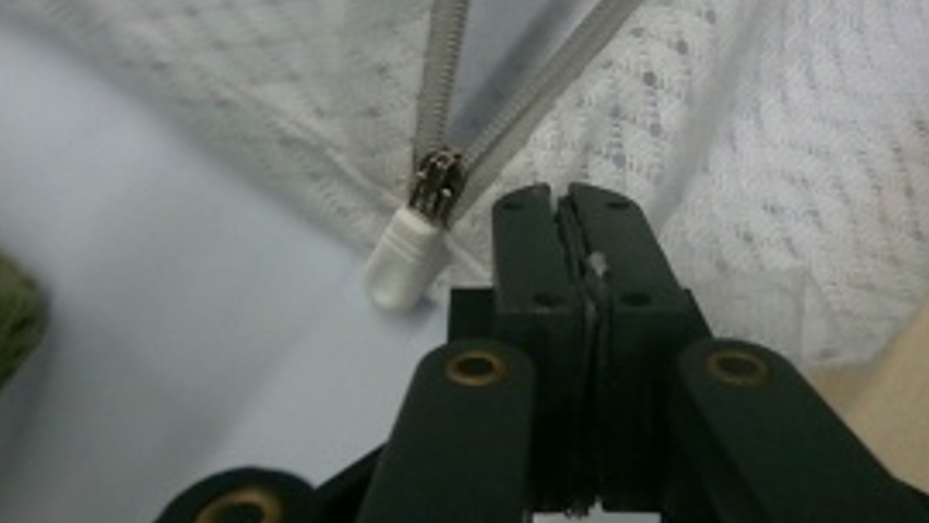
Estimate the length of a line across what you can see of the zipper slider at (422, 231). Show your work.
True span: about 2.8 cm
Edge pixels: (385, 306), (460, 155)
Span in pixels = sqrt((460 - 385)^2 + (306 - 155)^2) = 169 px
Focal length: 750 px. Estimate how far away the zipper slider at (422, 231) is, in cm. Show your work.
Depth = focal length * true span / span in pixels = 750 * 2.8 / 169 = 12.4 cm
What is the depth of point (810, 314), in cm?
11.3
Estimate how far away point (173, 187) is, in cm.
14.2
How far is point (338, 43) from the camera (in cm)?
12.6
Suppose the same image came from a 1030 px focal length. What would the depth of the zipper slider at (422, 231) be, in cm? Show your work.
Depth = focal length * true span / span in pixels = 1030 * 2.8 / 169 = 17.1 cm
